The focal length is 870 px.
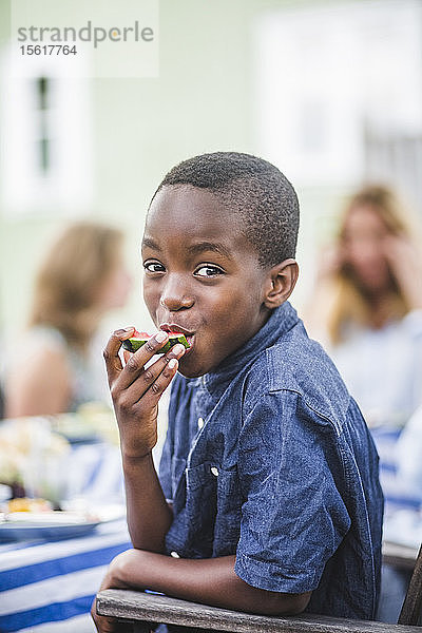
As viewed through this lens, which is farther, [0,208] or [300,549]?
[0,208]

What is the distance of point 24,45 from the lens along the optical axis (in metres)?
1.97

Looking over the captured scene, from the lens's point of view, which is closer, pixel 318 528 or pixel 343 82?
pixel 318 528

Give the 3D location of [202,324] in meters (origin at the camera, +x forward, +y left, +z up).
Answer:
(1.53, 0.02, -0.01)

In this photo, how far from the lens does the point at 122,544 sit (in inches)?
82.0

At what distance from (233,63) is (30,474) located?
6.48m

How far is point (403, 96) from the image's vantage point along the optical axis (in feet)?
25.1

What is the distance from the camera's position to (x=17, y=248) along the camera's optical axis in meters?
9.50

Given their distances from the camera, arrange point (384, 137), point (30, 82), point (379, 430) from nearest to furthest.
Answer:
point (379, 430), point (384, 137), point (30, 82)

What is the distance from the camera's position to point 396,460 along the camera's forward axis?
10.1 feet

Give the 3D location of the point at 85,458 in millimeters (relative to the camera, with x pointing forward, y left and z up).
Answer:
(2916, 421, -477)

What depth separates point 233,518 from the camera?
1.59m

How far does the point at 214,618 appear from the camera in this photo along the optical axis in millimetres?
1499

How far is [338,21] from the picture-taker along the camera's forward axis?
7.79 m

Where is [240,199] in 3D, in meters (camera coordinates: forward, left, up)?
(1.52, -0.05, 0.20)

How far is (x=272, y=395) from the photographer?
1.48 m

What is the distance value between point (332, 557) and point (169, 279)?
24.7 inches

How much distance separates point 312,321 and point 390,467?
6.47 ft

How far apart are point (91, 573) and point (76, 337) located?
236 centimetres

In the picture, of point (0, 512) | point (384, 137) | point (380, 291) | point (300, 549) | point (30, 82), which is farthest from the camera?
point (30, 82)

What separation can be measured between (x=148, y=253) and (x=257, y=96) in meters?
6.91

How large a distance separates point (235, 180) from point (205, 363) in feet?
1.08

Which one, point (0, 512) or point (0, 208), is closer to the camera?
point (0, 512)
